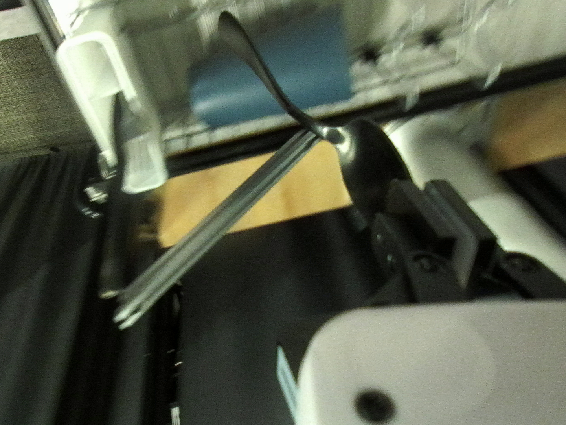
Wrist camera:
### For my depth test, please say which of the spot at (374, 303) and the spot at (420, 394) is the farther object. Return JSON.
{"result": "spot at (374, 303)"}

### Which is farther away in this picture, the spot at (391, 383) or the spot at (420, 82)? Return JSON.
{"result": "spot at (420, 82)"}

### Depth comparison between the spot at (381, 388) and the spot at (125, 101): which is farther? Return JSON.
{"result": "spot at (125, 101)"}

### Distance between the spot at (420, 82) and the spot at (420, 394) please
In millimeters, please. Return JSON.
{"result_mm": 505}

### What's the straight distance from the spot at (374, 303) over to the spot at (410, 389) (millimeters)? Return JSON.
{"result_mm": 40}

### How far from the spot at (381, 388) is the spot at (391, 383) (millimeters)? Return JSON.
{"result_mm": 2}

